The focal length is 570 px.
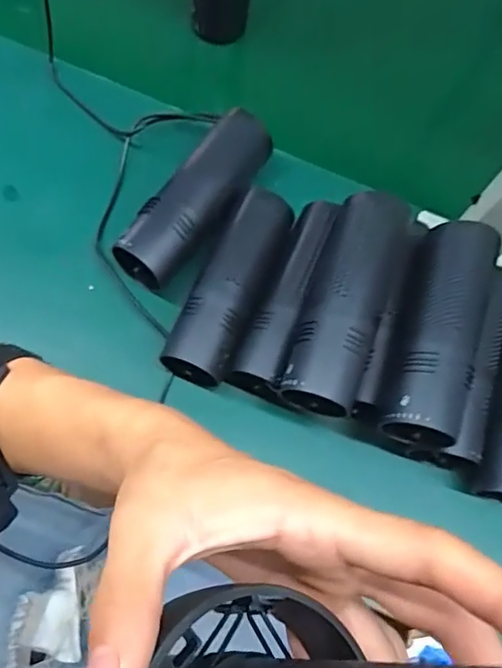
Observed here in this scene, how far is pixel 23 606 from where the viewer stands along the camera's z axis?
1.057 ft

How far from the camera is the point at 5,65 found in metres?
0.572

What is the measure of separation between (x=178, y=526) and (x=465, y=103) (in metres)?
0.919

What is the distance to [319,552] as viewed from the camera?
6.63 inches

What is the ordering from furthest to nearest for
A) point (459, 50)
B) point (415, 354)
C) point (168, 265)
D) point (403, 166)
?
1. point (403, 166)
2. point (459, 50)
3. point (168, 265)
4. point (415, 354)

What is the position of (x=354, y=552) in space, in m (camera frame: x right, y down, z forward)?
(0.031, 0.066, 0.164)

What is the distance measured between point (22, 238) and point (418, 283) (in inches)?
13.67

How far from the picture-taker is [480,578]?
14.6 cm

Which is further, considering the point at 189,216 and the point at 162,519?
the point at 189,216

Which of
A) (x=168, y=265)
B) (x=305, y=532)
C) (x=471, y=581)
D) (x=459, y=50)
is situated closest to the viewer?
(x=471, y=581)

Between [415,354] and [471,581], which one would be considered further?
[415,354]

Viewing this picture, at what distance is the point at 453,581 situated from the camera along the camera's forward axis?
14.9cm

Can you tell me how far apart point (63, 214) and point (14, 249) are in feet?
0.181

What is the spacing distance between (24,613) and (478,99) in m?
0.916

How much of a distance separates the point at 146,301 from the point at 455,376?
10.16 inches

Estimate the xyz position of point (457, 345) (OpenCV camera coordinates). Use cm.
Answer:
(14.2, 1.2, 41.9)

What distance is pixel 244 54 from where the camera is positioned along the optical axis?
82.2cm

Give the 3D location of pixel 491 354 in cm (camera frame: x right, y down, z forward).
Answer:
(19.1, 2.2, 48.6)

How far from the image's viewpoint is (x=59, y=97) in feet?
1.857

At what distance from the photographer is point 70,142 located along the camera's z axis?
0.557 metres

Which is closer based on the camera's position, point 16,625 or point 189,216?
point 16,625

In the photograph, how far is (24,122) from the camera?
558mm

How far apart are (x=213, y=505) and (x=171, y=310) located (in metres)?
0.338
